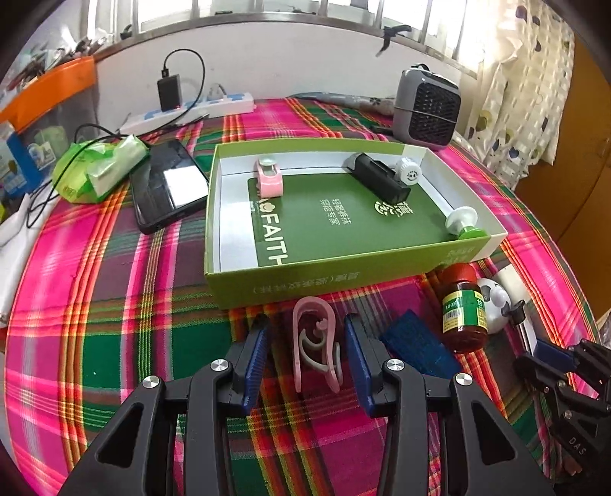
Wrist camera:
How wide must the gripper open to fit around the pink gadget?
=> 2.0 cm
If I'm looking through this camera, how far away is the pink gadget?
[1] 36.0 cm
[2] 17.6 cm
=> 2
